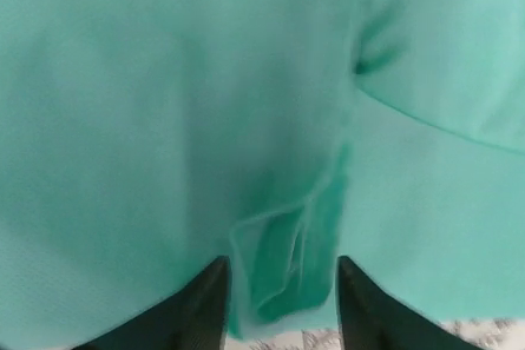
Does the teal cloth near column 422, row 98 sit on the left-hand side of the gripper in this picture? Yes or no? No.
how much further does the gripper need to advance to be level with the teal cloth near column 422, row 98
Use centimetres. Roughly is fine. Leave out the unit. 7
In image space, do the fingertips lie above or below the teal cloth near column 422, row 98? Below.
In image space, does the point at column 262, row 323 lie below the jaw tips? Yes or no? Yes.
